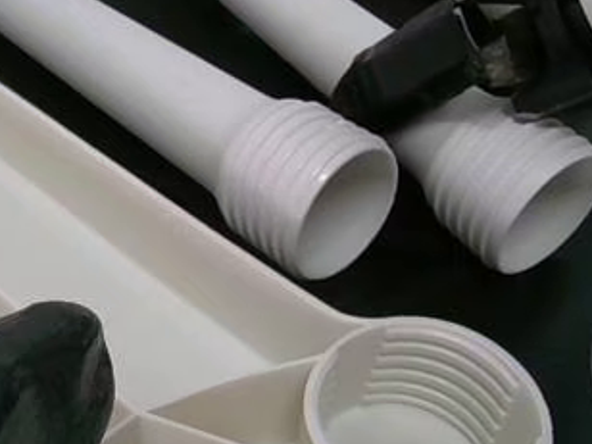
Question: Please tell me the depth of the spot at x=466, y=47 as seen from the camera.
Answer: Around 22.5 cm.

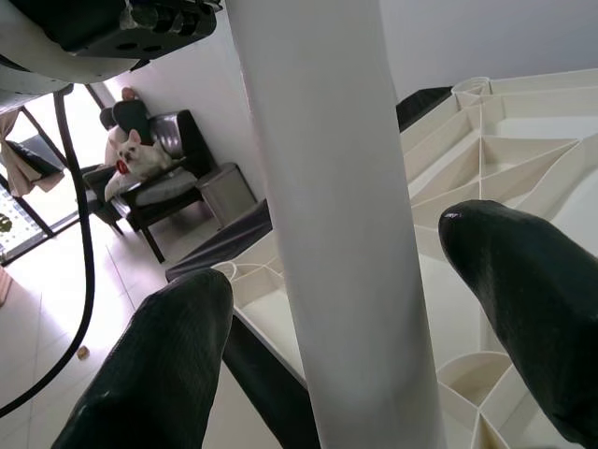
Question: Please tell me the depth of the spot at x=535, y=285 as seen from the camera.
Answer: Around 6.5 cm.

